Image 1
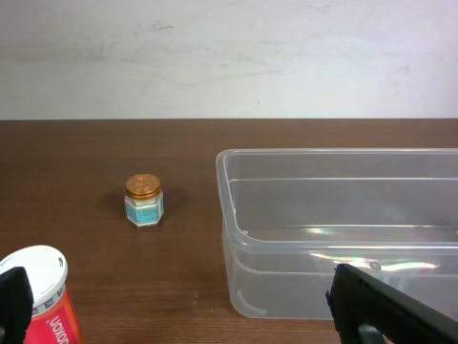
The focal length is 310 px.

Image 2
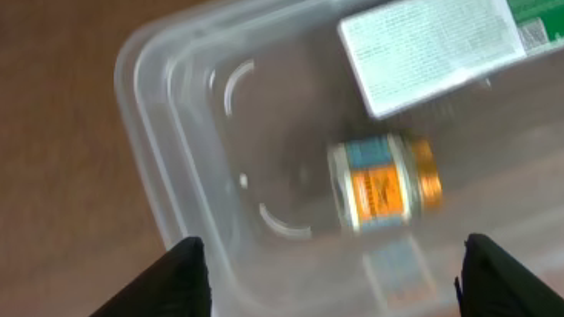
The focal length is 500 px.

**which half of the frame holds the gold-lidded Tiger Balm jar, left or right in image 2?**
Right

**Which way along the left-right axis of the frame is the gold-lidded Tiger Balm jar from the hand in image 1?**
Left

